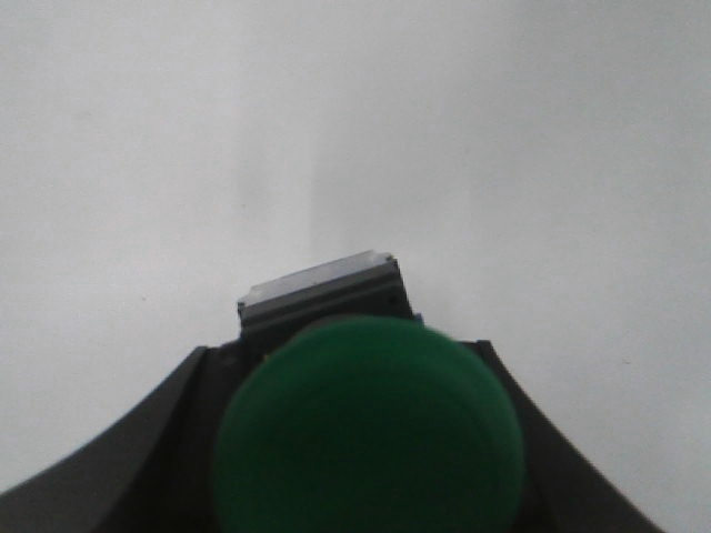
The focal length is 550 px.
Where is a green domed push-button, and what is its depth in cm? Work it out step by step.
Location: (371, 426)
Opposite edges: (222, 425), (517, 425)
Apparent size = 517 - 222 = 295 px
Physical size: about 3.8 cm
Depth = focal length * physical size / apparent size = 550 * 3.8 / 295 = 7.1 cm
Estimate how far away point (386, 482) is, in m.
0.066
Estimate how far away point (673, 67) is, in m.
0.196
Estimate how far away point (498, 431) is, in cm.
6.9
